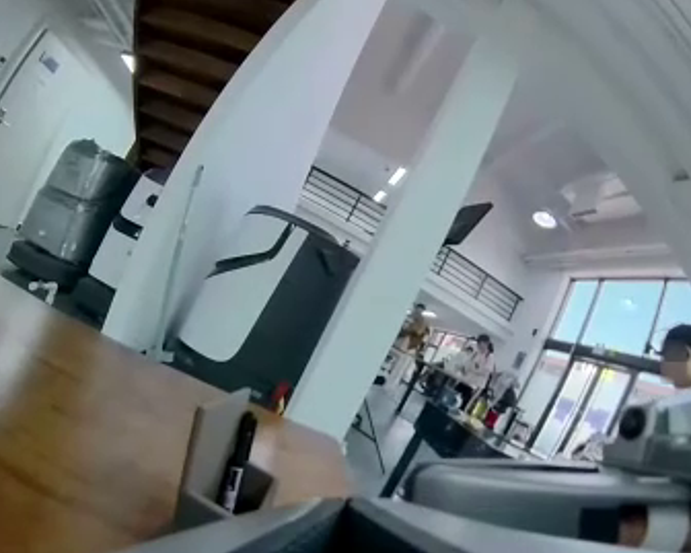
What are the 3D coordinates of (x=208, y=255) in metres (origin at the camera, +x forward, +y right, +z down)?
(1.778, -0.809, -0.143)

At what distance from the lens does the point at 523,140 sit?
545.4 cm

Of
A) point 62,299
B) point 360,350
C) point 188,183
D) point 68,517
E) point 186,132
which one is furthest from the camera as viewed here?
point 186,132

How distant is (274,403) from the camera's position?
4.249ft

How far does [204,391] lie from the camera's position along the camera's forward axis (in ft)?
1.81

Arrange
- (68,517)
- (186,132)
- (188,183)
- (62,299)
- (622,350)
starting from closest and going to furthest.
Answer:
1. (68,517)
2. (188,183)
3. (62,299)
4. (186,132)
5. (622,350)

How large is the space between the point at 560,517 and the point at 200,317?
1539 millimetres

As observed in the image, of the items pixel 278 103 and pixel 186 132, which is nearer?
pixel 278 103

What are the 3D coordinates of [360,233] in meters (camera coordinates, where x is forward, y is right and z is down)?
(6.636, 0.324, -0.917)

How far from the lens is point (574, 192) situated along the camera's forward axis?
563.9 centimetres

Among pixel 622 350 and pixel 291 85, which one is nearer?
pixel 291 85

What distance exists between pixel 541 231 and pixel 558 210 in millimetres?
753

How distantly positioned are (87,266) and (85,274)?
0.11 m

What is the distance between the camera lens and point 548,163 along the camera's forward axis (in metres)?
5.52

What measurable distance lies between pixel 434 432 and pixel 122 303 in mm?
1379

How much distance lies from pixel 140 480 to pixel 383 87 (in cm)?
633.8

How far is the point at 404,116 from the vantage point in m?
5.62

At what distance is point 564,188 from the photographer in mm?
5727

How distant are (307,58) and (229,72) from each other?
2.629 feet

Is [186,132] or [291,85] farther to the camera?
[186,132]

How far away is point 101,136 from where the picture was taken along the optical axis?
3447 millimetres

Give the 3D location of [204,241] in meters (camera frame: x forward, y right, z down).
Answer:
(1.612, -0.755, -0.209)

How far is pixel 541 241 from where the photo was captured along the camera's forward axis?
23.157 feet
